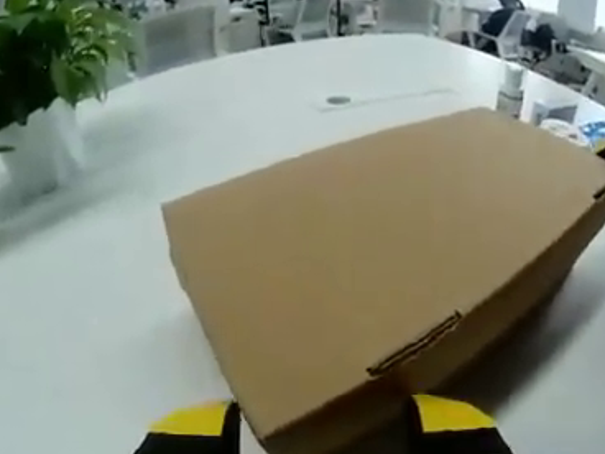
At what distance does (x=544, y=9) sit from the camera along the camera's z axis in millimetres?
3330

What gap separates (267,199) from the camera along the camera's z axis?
0.18 m

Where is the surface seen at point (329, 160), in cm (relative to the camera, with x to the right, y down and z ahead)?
(1.6, -4.0, 20.6)

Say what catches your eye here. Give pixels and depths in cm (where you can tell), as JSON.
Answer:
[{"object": "potted plant", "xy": [20, 66]}, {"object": "white counter", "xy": [20, 346]}, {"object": "brown cardboard shoe box", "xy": [382, 239], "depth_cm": 14.5}]

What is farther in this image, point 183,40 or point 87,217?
point 183,40

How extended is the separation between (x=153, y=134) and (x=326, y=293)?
50.8cm

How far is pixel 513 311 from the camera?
0.454 ft

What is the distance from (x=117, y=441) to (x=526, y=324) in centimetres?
30.0

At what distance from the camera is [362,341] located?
10.8 centimetres

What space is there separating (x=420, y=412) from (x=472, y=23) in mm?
4682

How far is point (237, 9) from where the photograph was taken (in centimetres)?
283.1

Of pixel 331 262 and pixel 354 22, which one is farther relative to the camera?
pixel 354 22

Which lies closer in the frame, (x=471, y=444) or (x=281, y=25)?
(x=471, y=444)

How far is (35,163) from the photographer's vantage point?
396 millimetres

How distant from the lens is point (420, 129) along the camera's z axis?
0.765ft

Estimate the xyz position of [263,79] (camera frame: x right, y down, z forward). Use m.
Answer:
(-0.083, -0.312, 0.690)

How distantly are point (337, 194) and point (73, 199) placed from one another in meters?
0.40

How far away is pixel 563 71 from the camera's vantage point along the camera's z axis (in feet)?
10.51
